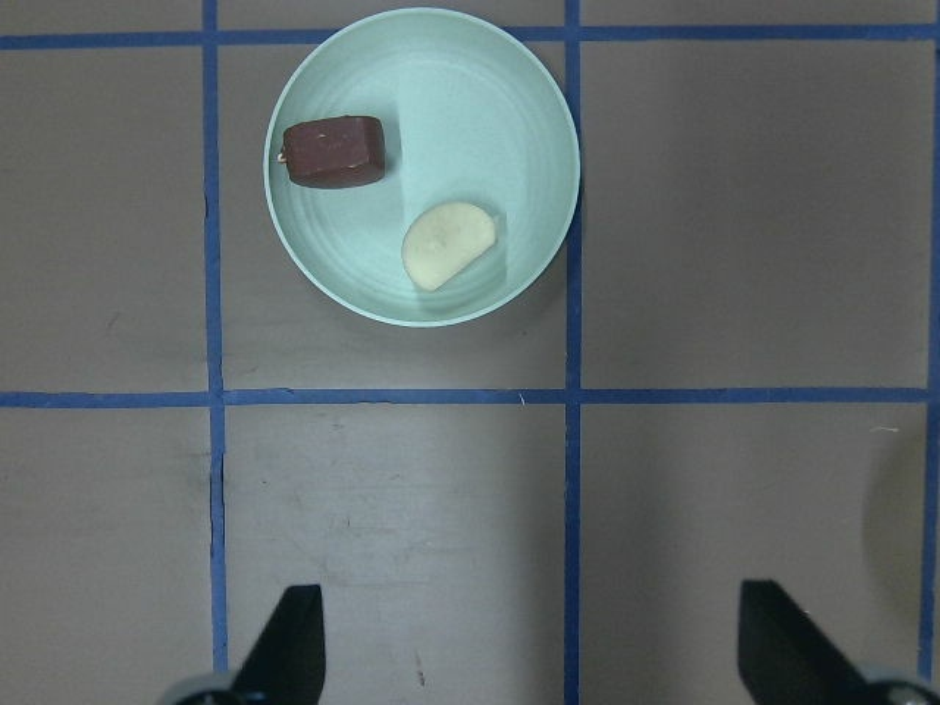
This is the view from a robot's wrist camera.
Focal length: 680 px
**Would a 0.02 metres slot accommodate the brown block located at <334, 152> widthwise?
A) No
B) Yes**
A)

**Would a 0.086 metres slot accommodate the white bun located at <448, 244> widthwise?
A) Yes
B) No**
A)

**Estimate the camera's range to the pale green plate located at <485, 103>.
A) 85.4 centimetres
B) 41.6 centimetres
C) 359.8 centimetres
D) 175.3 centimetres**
B)

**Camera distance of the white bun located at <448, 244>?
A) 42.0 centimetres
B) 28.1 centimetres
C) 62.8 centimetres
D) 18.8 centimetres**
A)

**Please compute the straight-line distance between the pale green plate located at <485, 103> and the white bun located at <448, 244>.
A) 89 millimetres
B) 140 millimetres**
A)

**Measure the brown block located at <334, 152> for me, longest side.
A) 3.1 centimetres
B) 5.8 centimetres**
B)

